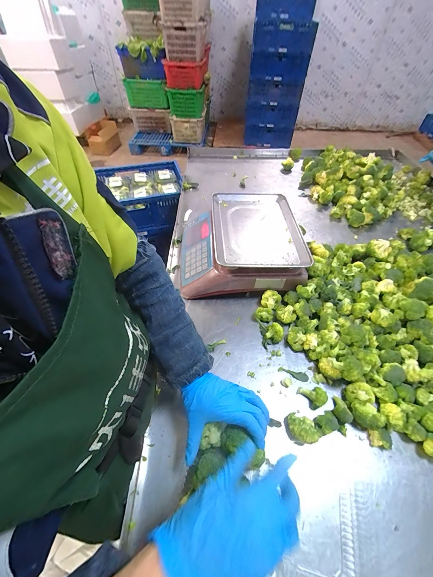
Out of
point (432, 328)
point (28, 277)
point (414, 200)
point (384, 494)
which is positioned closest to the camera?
point (28, 277)

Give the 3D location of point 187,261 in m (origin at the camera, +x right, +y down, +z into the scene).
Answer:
(-0.084, -0.077, 0.687)

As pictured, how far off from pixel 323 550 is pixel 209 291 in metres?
0.497

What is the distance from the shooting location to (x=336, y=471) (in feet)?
1.360

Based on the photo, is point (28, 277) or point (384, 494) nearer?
point (28, 277)

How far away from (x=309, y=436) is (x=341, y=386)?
0.487ft

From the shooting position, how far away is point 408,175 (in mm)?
1204

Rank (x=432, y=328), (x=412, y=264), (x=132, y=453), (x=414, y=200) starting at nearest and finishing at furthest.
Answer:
1. (x=132, y=453)
2. (x=432, y=328)
3. (x=412, y=264)
4. (x=414, y=200)

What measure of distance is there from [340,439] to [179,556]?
355mm

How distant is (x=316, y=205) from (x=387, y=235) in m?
0.287

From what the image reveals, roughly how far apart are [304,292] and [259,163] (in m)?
0.901

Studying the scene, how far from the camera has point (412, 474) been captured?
414 mm

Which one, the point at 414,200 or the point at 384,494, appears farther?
the point at 414,200

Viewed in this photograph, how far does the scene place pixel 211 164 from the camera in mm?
1237

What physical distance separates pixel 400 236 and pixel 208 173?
0.893m

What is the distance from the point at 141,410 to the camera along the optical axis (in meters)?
0.367

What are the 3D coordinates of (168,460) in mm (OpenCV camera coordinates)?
(-83, 300, 413)

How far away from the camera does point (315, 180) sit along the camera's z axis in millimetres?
1102

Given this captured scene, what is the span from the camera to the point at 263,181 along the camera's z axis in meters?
1.121

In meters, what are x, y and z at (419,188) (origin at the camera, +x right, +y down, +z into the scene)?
(0.919, -0.452, 1.074)

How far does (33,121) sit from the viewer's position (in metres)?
0.194

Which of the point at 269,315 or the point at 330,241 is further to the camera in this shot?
the point at 330,241

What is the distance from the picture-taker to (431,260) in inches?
26.81
